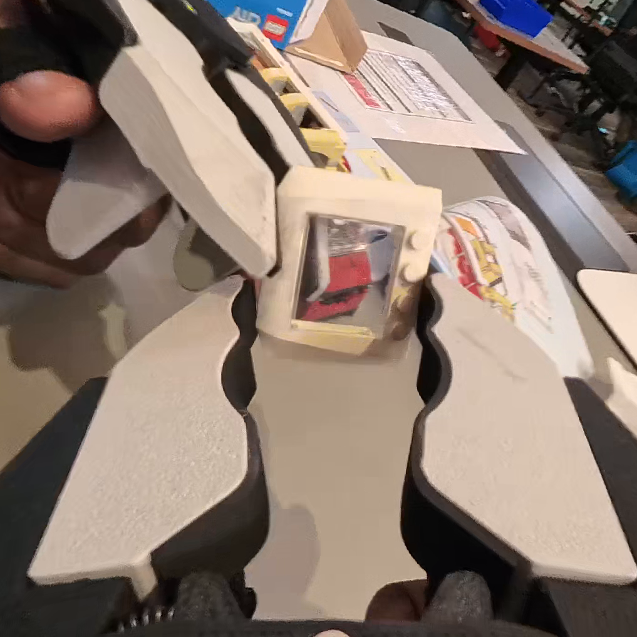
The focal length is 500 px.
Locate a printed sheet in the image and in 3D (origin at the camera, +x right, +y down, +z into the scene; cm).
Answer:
[418,97], at (11.4, -24.9, 55.8)

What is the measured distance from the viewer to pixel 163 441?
0.08 metres

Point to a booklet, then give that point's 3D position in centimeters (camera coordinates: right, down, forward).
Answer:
[508,260], at (12.4, -3.8, 31.9)

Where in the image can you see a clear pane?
(350, 272)

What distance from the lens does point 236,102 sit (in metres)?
0.15

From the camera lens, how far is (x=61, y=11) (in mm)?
122

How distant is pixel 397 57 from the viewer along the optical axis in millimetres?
608

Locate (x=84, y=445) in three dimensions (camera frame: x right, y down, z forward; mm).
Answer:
(-36, 20, 81)

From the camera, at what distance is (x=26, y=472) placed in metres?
0.08

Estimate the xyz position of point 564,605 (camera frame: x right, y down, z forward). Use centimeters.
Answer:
(2.9, 3.3, 5.7)

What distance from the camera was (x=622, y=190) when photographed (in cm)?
370.6

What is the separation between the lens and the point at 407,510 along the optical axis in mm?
77

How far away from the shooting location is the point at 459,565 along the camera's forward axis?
0.07 metres
